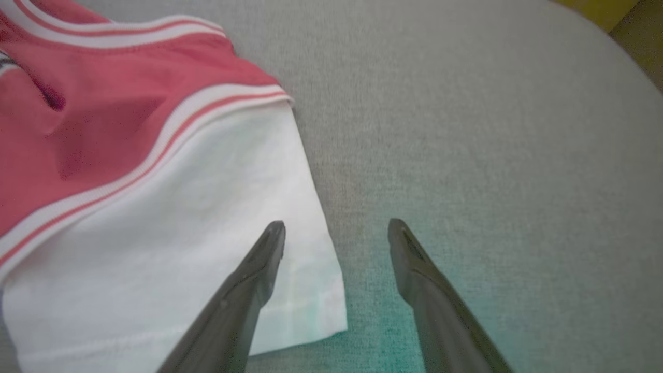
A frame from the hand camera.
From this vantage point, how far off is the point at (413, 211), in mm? About 136 millimeters.
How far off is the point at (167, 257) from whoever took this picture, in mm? About 115 millimeters.
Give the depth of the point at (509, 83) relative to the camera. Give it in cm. About 18.8 centimeters.
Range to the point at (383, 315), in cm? About 11.6 centimeters.
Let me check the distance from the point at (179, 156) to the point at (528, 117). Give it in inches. About 8.5 inches.
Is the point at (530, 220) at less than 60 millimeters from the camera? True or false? False.
